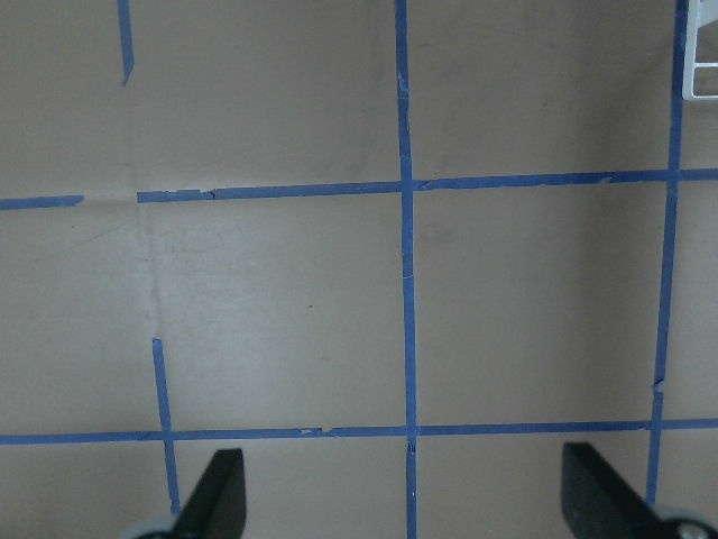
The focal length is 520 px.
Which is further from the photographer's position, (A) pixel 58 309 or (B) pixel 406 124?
(A) pixel 58 309

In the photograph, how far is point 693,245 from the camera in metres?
0.476

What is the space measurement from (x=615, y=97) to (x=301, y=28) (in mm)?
281

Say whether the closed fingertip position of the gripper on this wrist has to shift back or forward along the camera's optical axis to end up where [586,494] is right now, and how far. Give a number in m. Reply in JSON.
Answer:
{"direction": "back", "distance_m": 0.031}

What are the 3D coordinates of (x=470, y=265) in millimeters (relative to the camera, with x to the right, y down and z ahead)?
(102, -4, 487)

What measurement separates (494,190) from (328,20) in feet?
0.684

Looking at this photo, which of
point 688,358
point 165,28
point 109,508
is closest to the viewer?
point 165,28

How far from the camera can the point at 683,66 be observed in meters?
0.448

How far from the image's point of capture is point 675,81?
1.480ft

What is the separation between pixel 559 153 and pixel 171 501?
0.516 meters

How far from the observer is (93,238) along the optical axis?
495mm

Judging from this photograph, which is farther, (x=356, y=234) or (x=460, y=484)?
(x=460, y=484)

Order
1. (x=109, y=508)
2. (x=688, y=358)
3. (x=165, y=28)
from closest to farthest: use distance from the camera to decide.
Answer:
(x=165, y=28) → (x=688, y=358) → (x=109, y=508)

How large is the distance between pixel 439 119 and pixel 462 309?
0.176 metres

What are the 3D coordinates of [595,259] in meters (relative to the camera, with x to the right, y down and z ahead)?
(0.216, -0.009, 0.482)

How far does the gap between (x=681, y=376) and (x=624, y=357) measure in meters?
0.059

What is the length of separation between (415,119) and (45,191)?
351mm

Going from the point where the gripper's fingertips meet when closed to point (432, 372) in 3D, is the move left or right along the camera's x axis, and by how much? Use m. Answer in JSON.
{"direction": "right", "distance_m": 0.057}

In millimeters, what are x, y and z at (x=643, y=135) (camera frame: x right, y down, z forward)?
(250, -119, 461)

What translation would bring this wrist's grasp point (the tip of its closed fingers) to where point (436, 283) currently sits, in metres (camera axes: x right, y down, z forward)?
(0.059, -0.045, 0.331)

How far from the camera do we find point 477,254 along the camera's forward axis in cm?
48.5

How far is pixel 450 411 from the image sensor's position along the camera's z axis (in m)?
0.514

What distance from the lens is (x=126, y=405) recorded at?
0.525 meters

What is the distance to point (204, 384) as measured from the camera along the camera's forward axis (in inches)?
20.39

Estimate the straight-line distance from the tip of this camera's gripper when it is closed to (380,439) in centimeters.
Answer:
37.9

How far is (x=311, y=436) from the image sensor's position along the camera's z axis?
524mm

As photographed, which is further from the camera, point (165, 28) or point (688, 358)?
point (688, 358)
